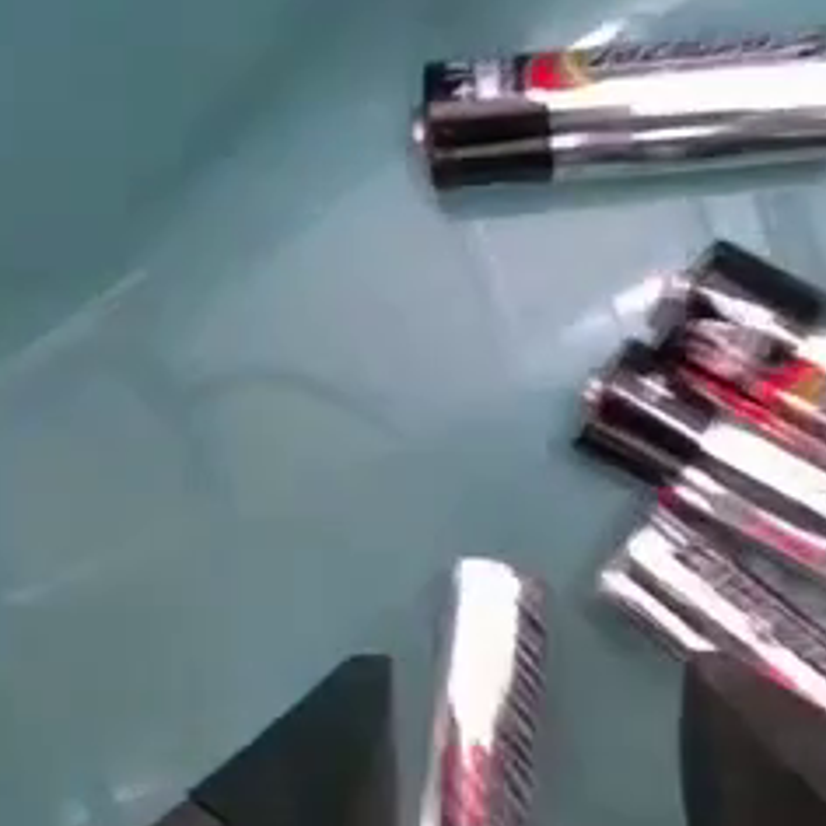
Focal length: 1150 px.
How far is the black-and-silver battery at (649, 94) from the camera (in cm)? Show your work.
Physical span ≈ 1.4 cm
Edges: (646, 44), (655, 169)
Span in pixels = √((655 - 646)² + (169 - 44)²) = 125 px
Distance = focal length × physical span / span in pixels = 1150 × 1.4 / 125 = 12.9 cm
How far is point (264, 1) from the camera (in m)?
0.112
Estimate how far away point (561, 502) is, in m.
0.137
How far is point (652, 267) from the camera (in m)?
0.134
